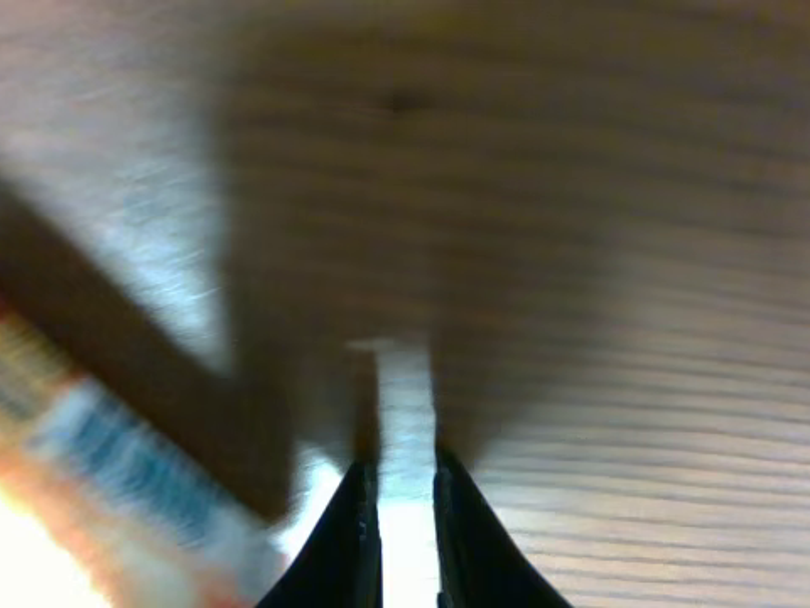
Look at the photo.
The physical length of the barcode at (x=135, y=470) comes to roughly 2.9 centimeters.
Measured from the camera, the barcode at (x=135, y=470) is 8.2 centimeters away.
